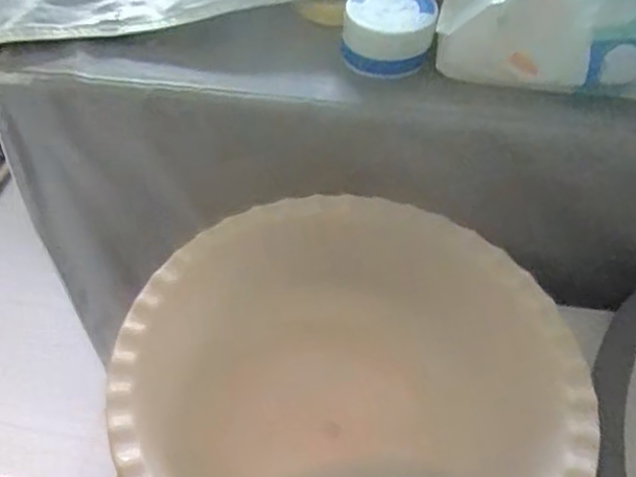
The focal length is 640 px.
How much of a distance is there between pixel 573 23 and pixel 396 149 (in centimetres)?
14.3

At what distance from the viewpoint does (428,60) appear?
0.505 metres

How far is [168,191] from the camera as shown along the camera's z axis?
1.896 ft

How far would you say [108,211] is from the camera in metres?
0.600

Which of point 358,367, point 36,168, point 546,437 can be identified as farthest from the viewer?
point 36,168

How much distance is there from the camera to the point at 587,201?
0.515m

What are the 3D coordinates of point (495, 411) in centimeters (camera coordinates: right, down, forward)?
(11.8, 11.8, 43.8)

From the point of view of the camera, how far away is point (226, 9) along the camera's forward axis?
1.739 ft

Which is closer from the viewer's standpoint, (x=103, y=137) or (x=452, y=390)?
(x=452, y=390)

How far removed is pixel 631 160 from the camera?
487mm

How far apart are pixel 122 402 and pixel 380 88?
0.305 meters

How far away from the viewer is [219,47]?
0.530 metres

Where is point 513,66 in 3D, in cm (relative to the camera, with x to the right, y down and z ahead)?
(13.4, -11.9, 48.2)

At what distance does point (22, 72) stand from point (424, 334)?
1.222ft

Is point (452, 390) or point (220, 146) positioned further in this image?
point (220, 146)

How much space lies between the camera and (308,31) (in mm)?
531

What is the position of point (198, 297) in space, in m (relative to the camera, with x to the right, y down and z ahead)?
(-0.089, 0.044, 0.467)

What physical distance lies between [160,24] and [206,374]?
0.287 m

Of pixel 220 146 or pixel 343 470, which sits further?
pixel 220 146

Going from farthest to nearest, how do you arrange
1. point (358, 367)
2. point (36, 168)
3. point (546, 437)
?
point (36, 168), point (358, 367), point (546, 437)

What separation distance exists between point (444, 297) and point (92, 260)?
0.371 metres

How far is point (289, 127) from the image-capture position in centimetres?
52.5

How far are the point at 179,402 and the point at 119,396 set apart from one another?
0.191ft
